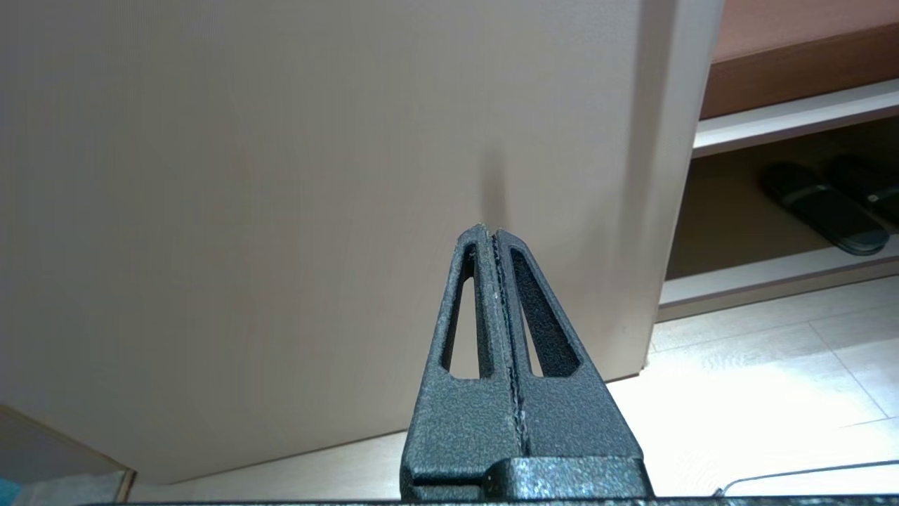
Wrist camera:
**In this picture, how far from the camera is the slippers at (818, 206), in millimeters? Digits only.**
894

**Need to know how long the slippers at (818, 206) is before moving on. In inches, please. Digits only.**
10.5

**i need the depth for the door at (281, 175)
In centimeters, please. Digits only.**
44.2

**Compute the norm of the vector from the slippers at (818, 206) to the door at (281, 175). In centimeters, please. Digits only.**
100.2

